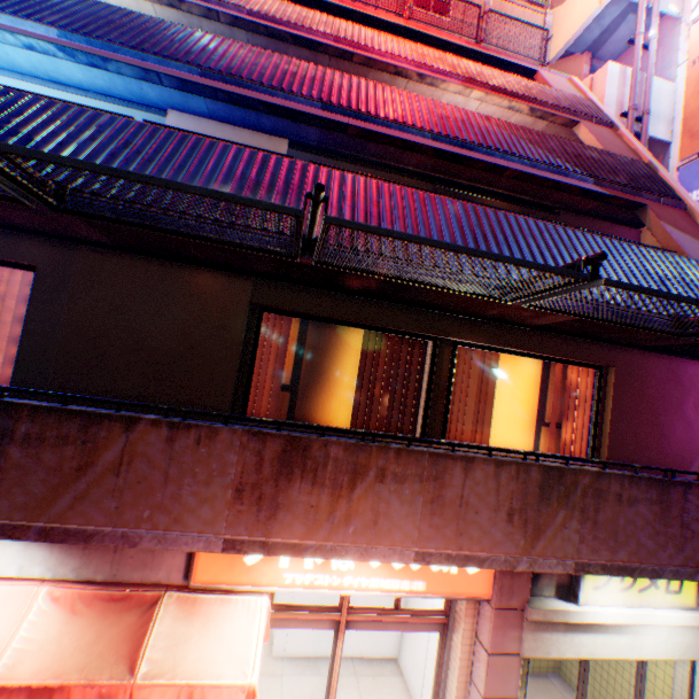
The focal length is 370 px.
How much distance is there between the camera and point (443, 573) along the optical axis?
5.06 meters

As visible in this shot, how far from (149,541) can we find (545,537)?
426 centimetres

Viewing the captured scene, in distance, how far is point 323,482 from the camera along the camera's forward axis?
3.84 m

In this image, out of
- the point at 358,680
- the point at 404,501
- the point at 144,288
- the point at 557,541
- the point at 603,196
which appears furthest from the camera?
the point at 358,680

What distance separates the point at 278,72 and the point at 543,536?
325 inches

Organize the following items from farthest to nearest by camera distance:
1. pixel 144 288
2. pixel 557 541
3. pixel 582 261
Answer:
1. pixel 144 288
2. pixel 557 541
3. pixel 582 261

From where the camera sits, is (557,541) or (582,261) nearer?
(582,261)

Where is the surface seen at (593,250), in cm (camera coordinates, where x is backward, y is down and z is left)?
(-542, -147, -365)

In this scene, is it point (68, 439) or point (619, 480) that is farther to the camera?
point (619, 480)

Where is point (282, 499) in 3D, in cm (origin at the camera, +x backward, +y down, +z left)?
(-376, 153, 68)

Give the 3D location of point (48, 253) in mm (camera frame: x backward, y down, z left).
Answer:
(-4695, -1220, 3803)

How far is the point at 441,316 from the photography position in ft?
18.2

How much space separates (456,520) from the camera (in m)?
4.06

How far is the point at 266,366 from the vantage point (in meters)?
5.44

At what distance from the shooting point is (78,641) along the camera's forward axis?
4016 millimetres

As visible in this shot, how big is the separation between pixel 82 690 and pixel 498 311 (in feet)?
20.6

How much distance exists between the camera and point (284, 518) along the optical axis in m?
3.76

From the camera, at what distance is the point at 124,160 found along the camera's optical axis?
13.5ft

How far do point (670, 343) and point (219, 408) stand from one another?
6.70m

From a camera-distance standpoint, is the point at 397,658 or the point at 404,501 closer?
the point at 404,501

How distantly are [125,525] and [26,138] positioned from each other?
419cm

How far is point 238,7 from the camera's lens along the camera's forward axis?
8.17 m

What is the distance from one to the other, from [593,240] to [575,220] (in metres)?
2.98
